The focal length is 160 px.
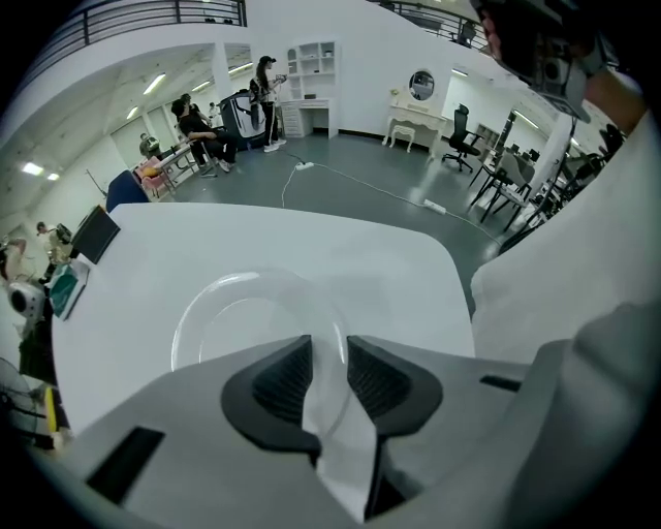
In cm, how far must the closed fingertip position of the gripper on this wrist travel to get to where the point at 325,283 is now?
5.2

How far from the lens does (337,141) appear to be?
2.548 m

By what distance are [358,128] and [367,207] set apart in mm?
2595

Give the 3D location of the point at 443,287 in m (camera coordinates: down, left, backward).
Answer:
(0.027, -0.120, -0.139)

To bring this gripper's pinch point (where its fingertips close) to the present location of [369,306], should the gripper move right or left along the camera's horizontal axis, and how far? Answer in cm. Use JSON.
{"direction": "right", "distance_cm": 2.9}

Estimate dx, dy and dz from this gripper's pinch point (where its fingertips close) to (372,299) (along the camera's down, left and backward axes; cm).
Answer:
(-1.8, -3.3, -2.9)

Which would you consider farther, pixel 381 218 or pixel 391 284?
pixel 381 218

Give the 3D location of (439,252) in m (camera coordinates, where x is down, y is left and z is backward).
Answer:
(-0.010, -0.131, -0.160)

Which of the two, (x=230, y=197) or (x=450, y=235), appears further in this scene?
(x=230, y=197)

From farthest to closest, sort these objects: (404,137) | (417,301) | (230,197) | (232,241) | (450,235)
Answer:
(404,137) → (230,197) → (450,235) → (232,241) → (417,301)

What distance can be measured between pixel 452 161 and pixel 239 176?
3.815m

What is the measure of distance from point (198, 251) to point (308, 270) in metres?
0.156

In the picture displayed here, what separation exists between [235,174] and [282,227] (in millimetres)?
2546

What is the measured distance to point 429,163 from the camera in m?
2.096

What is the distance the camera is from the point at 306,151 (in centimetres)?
226.2

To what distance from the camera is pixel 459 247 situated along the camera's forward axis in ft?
3.813

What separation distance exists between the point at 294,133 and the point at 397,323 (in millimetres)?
3891

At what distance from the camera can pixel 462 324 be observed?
0.118 metres

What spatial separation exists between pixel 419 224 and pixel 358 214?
582 mm

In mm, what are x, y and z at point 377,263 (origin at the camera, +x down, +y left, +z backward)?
(3, -51, -157)

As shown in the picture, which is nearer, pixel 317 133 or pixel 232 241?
pixel 232 241

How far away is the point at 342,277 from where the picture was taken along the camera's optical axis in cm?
15.1

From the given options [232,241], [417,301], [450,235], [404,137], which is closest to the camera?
[417,301]

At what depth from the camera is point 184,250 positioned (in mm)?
177

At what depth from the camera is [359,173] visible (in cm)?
181.0

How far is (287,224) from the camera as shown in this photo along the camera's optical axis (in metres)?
0.190
